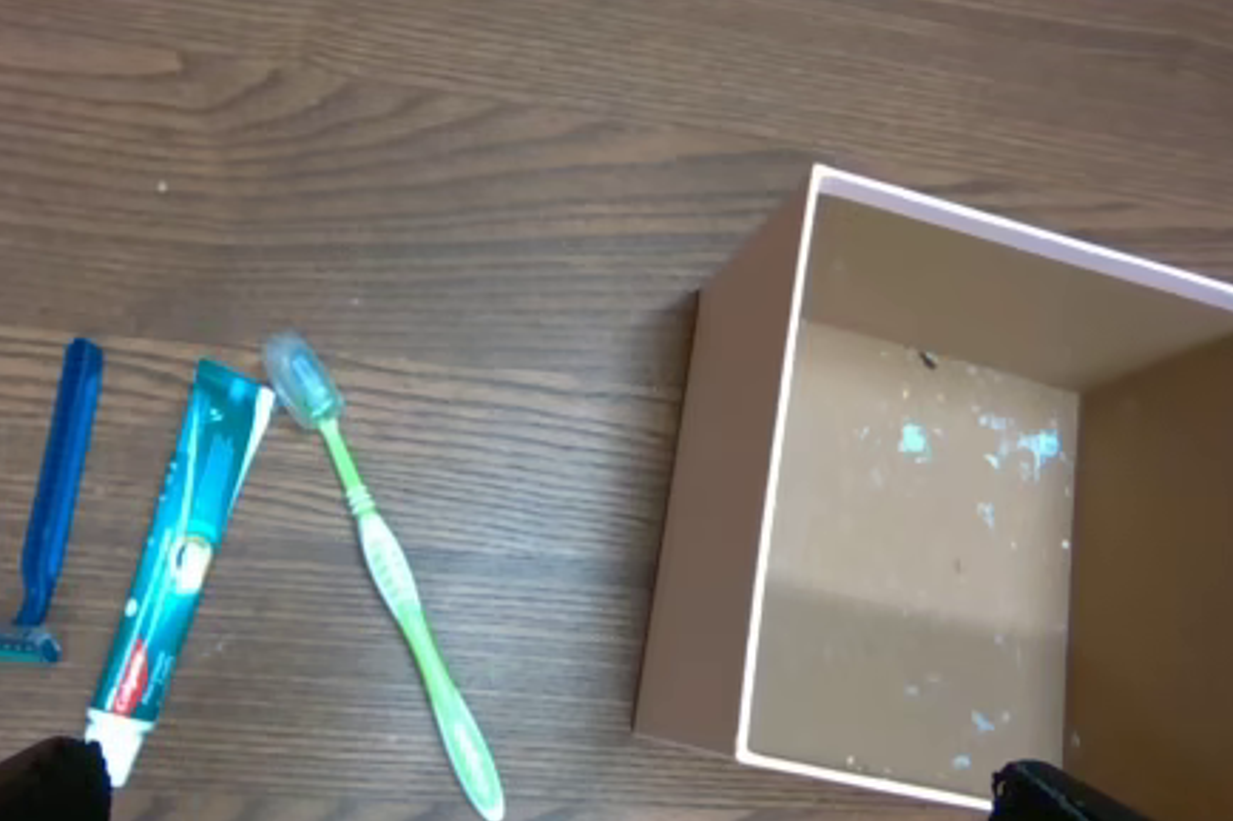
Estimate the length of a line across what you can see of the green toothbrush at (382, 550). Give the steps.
Real size ~ 18.5 cm
Endpoints: (281, 336), (505, 811)
Size in pixels = sqrt((505 - 281)**2 + (811 - 336)**2) = 525 px
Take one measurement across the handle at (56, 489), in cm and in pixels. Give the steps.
Real size ~ 9.9 cm
Endpoints: (28, 622), (89, 342)
Size in pixels = sqrt((89 - 28)**2 + (622 - 342)**2) = 287 px
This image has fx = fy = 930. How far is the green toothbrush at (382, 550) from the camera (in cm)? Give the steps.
Depth = focal length * real size / size in pixels = 930 * 18.5 / 525 = 32.8 cm
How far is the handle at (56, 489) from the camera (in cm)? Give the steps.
Depth = focal length * real size / size in pixels = 930 * 9.9 / 287 = 32.1 cm
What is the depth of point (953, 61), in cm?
44.1
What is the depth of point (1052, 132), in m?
0.443
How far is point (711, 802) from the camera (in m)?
0.345
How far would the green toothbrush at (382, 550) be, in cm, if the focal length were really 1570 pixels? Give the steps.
Depth = focal length * real size / size in pixels = 1570 * 18.5 / 525 = 55.3 cm
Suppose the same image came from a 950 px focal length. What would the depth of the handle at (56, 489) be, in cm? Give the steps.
Depth = focal length * real size / size in pixels = 950 * 9.9 / 287 = 32.8 cm
